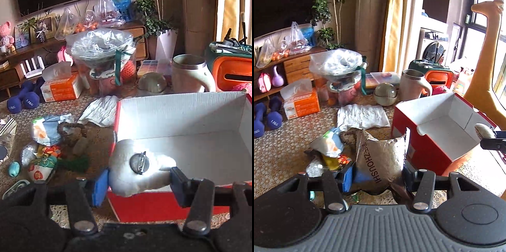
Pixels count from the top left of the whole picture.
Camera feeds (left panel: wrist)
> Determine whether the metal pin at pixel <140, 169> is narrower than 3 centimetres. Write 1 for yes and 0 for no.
1
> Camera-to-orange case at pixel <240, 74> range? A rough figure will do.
47 centimetres.
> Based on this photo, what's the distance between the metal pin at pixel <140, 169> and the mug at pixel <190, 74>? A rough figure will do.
36 centimetres.
